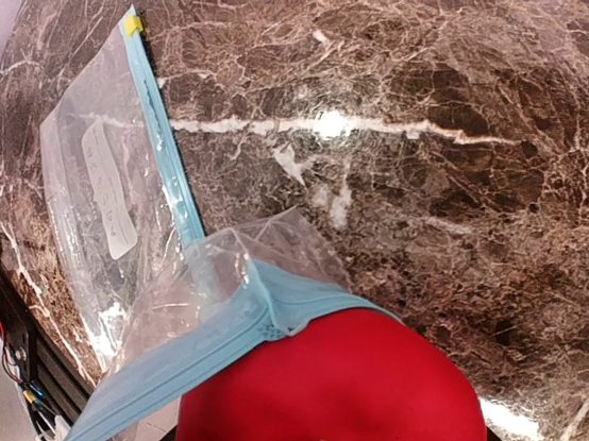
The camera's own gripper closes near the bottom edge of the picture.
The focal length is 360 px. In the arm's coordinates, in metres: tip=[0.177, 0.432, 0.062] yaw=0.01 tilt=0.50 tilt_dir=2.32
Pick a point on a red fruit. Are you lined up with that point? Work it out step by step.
Red fruit: pixel (359, 385)
Spot straight below the gripper: (374, 376)
Error right in the picture ≈ 0.014 m (measured parallel to the ground, though from here the point appears left of the landing spot)
Error up in the picture ≈ 0.031 m (measured parallel to the ground, though from here the point appears below the landing spot)
Picture right, in the arm's axes = (cos(yaw), sin(yaw)) = (cos(0.01), sin(0.01)) = (1.000, 0.010)
Picture up, in the arm's axes = (-sin(yaw), cos(yaw)) = (-0.010, 1.000)
Move = error right × picture right + error up × picture up = 0.014 × (1.000, 0.010) + 0.031 × (-0.010, 1.000) = (0.014, 0.031) m
Goal = tip + move = (0.177, 0.432) + (0.014, 0.031) = (0.191, 0.463) m
Distance to move = √(0.014² + 0.031²) = 0.034 m
Lined up (within 0.02 m)? 0.034 ≥ 0.02, so no
